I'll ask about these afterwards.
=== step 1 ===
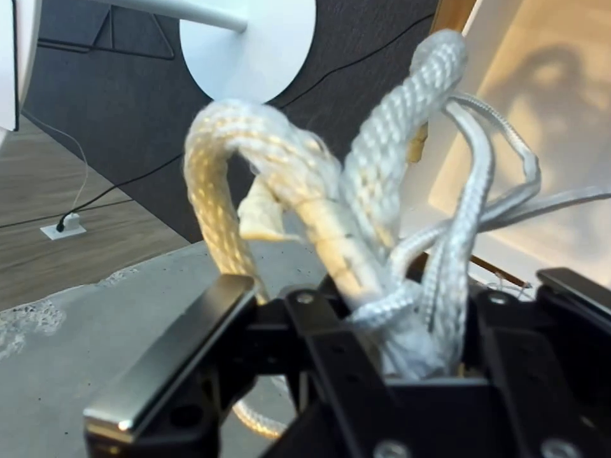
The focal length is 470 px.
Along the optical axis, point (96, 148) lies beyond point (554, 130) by 156 cm.
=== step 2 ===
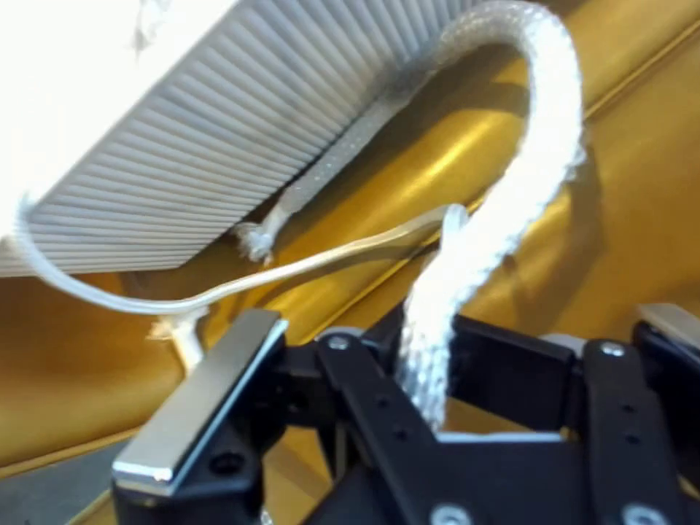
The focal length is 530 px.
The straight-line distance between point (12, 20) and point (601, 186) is 39 cm.
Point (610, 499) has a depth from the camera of 7 cm.
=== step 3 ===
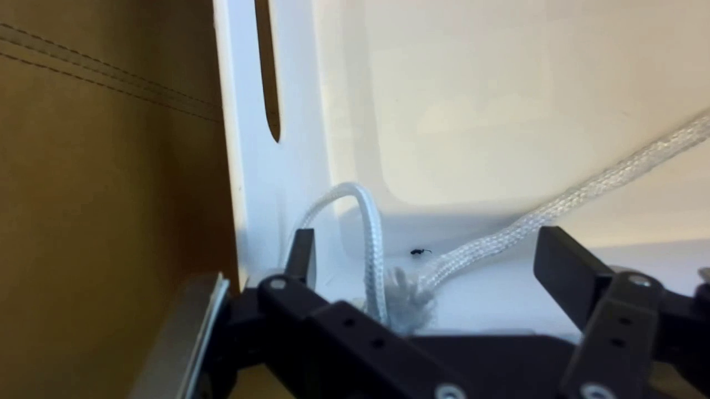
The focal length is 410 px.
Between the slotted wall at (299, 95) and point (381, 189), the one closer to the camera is the slotted wall at (299, 95).
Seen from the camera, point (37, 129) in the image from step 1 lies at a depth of 240 cm.
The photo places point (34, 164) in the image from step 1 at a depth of 212 cm.
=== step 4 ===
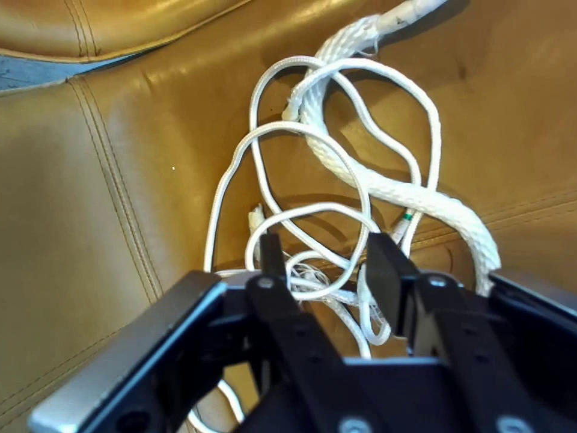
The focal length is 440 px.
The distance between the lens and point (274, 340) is 9 cm.
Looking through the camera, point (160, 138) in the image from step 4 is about 36 cm away.
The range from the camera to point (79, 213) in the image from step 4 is 32 cm.
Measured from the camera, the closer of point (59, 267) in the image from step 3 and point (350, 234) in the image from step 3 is point (59, 267) in the image from step 3.
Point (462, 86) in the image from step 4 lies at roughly 32 cm from the camera.
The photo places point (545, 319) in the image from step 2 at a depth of 30 cm.
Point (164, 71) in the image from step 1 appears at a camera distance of 189 cm.
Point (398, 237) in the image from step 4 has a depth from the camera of 34 cm.
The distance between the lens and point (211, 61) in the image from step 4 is 35 cm.
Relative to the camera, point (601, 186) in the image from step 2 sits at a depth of 29 cm.
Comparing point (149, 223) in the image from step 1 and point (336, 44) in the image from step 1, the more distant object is point (149, 223) in the image from step 1.
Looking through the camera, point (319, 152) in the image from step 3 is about 30 cm away.
